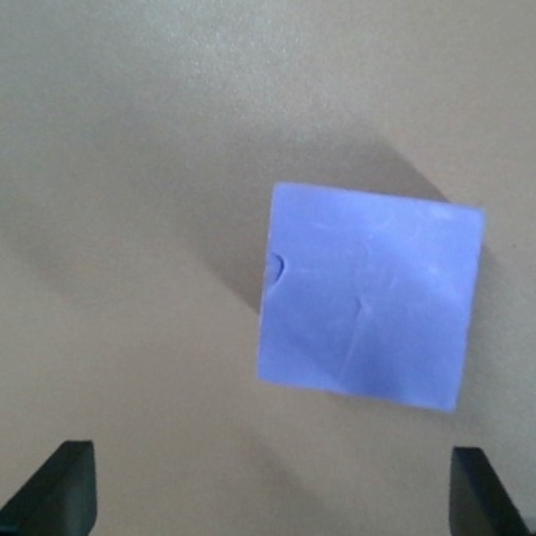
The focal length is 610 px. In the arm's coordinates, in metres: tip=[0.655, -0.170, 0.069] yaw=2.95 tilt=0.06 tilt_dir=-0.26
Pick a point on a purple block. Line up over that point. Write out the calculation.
Purple block: pixel (371, 273)
Where the gripper would land: (296, 389)
Offset right in the image ≈ 0.027 m
Offset up in the image ≈ 0.053 m
Image right, in the arm's axes = (cos(yaw), sin(yaw)) = (cos(2.95), sin(2.95)) = (-0.982, 0.190)
Image up, in the arm's axes = (-sin(yaw), cos(yaw)) = (-0.190, -0.982)
Move = offset right × image right + offset up × image up = 0.027 × (-0.982, 0.190) + 0.053 × (-0.190, -0.982) = (-0.037, -0.047) m
Target = tip + move = (0.655, -0.170) + (-0.037, -0.047) = (0.618, -0.217) m
Length of the move = √((-0.037)² + (-0.047)²) = 0.060 m
Lined up before moving (within 0.02 m)? 0.060 ≥ 0.02, so no
